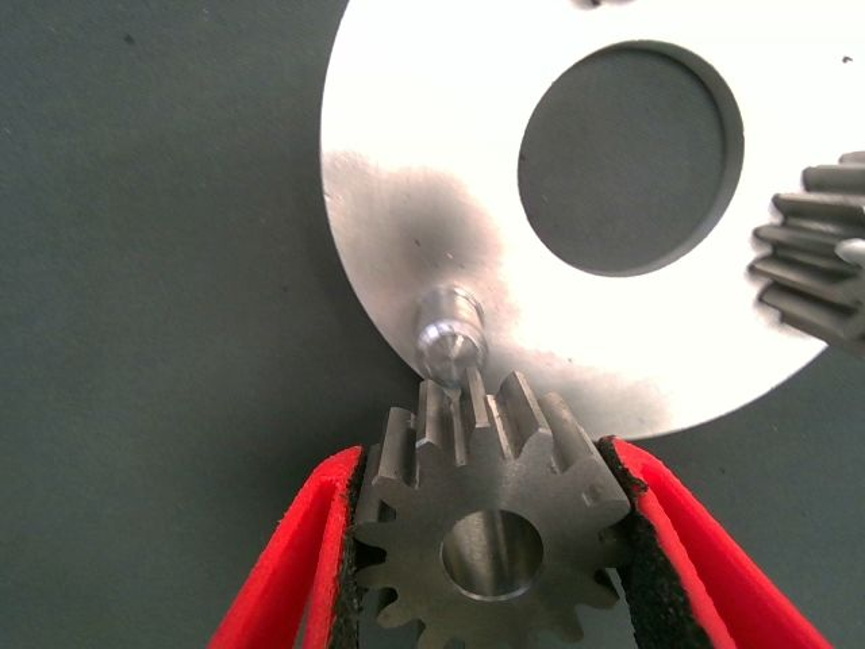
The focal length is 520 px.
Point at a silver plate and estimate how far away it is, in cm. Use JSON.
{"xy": [437, 81], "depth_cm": 10.6}
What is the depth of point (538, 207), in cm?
12.1
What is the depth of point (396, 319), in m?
0.12
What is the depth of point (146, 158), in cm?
11.7
